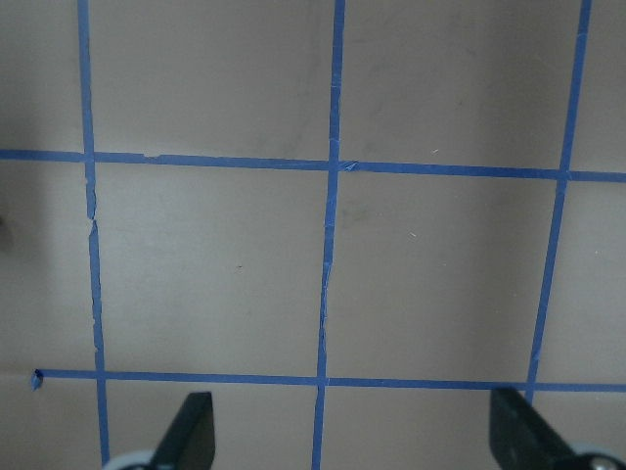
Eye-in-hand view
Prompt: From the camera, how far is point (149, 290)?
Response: 479 mm

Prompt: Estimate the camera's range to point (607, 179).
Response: 464 mm

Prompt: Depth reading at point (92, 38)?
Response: 428 mm

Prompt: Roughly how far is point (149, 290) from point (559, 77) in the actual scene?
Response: 467 mm

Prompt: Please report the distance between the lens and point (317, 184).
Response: 460 mm

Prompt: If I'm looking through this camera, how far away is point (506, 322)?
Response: 495 mm

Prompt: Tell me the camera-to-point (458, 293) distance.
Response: 487 mm

